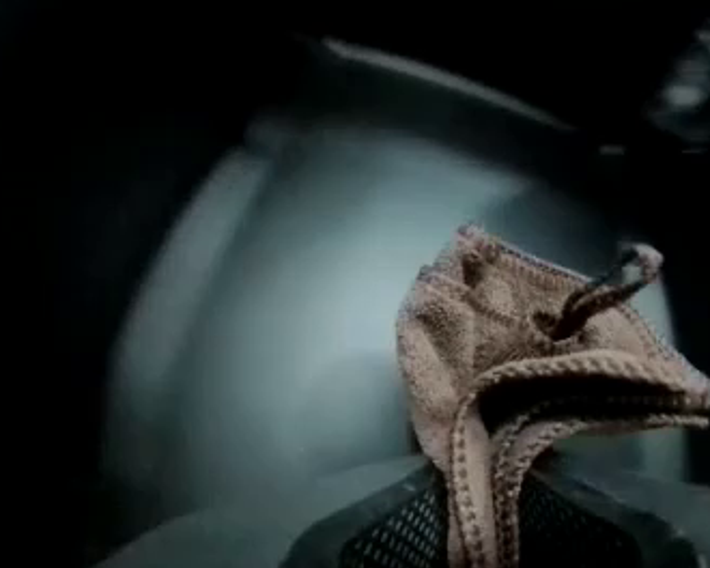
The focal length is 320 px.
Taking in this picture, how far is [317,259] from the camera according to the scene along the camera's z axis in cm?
17.4

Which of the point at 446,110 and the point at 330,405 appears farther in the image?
the point at 446,110

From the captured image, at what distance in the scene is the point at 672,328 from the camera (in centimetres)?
14.0

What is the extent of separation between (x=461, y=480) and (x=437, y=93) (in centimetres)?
26.1

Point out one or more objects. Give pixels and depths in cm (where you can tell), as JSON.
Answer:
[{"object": "crumpled brown cloth", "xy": [530, 360]}, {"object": "pale curved inner wall", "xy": [267, 315], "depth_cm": 16.1}]

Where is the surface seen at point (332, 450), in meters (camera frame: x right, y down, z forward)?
(-0.013, 0.073, 0.141)

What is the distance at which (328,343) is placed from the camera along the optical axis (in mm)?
158

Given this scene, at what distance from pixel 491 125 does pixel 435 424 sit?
23.0 cm

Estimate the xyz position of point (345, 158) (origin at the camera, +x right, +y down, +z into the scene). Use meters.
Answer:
(-0.009, -0.077, 0.200)

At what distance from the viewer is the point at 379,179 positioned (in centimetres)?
19.7

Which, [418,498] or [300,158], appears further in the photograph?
[300,158]

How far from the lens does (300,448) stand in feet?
0.462

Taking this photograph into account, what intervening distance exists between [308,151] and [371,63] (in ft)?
0.350

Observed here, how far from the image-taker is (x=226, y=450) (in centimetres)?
13.8

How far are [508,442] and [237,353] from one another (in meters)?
0.120

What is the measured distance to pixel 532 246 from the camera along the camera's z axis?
0.188m

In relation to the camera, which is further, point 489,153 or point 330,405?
point 489,153

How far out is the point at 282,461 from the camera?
0.455 feet
